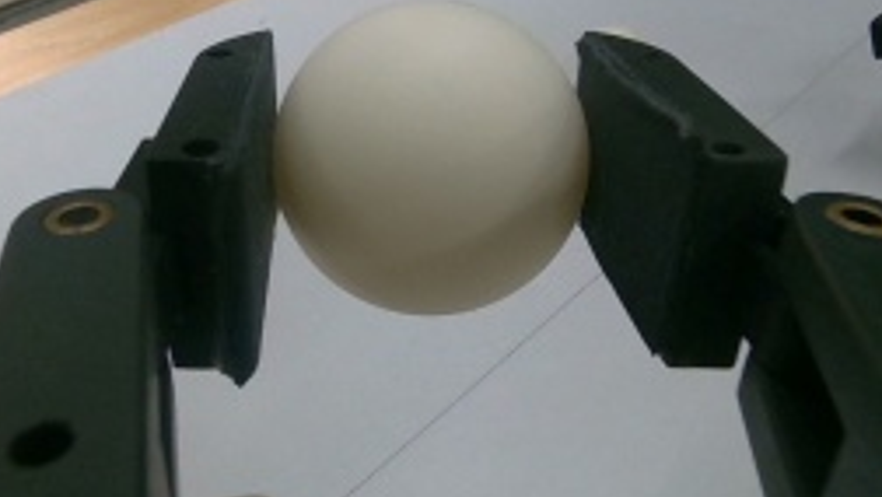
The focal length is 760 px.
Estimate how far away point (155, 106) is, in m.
0.41
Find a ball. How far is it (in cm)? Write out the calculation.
Location: (432, 138)
Edges: (278, 159), (586, 159)
Size in pixels = 586 − 278 = 308 px
Actual size ≈ 4.3 cm
Depth = focal length × actual size / size in pixels = 760 × 4.3 / 308 = 10.6 cm
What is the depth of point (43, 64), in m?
0.48
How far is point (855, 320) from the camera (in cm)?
6.3
